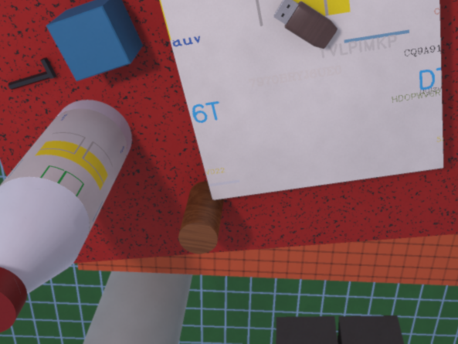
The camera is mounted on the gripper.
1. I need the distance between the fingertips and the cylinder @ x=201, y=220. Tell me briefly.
Around 27.6 centimetres, I'd say.
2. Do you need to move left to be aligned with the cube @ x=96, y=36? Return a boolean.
True
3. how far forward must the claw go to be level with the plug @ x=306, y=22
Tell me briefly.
Around 24.9 centimetres forward.
